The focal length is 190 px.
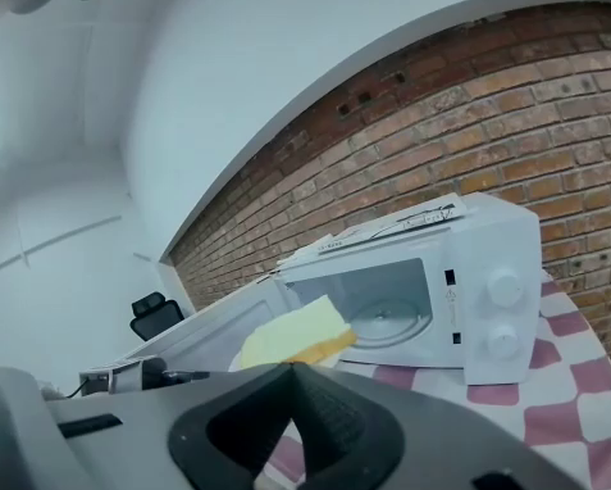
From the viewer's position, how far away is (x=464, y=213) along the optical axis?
0.205 metres

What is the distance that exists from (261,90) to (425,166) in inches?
21.64

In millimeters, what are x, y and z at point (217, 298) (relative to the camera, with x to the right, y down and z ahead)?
(-779, 458, 1560)

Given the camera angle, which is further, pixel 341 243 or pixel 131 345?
pixel 131 345

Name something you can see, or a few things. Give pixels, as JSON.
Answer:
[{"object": "white microwave", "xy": [500, 294]}]

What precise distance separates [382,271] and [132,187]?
8.846ft

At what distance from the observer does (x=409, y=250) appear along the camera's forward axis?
0.244 metres

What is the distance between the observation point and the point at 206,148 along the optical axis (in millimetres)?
783

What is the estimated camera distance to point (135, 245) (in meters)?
1.844

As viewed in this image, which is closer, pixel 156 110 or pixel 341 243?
pixel 341 243

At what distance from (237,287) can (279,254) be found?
553 mm

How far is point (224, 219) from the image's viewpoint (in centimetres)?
110.5

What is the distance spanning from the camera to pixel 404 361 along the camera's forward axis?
0.294 meters

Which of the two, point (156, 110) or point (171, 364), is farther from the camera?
point (156, 110)

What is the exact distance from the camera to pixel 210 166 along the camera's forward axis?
804 millimetres

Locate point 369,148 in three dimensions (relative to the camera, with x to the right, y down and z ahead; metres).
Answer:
(0.197, -0.300, 0.561)

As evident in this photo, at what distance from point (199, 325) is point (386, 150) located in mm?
645

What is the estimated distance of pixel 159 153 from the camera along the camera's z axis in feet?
3.618
